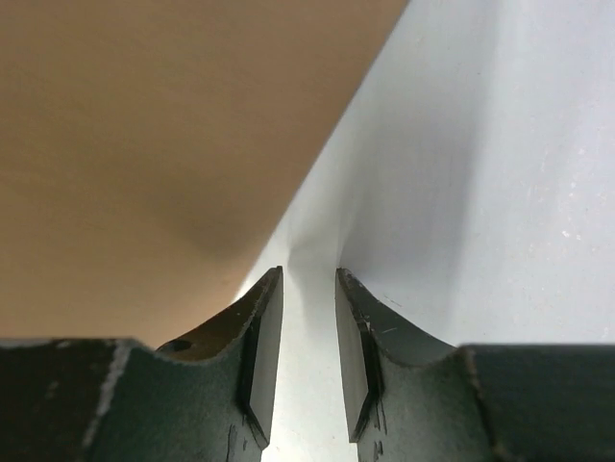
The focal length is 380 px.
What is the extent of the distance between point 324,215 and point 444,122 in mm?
55

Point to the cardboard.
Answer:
[164,144]

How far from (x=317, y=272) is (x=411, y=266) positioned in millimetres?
39

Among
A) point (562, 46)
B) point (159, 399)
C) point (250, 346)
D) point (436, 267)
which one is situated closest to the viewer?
point (159, 399)

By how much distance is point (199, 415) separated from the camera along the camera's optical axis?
0.173 ft

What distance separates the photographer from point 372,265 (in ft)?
0.484

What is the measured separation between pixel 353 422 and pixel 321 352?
72mm

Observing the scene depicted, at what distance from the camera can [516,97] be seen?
4.50 inches

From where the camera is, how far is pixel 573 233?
0.386 feet

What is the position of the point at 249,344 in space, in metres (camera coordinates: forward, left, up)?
(0.082, 0.014, -0.024)

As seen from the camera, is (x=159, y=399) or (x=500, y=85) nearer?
(x=159, y=399)

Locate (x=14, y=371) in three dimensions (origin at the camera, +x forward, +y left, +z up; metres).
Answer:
(0.033, 0.026, -0.012)

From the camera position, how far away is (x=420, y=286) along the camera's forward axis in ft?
0.466

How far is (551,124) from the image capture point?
113 mm

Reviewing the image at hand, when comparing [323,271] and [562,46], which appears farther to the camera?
[323,271]

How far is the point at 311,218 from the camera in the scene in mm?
153

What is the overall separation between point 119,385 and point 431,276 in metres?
0.124

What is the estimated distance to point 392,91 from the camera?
0.420ft
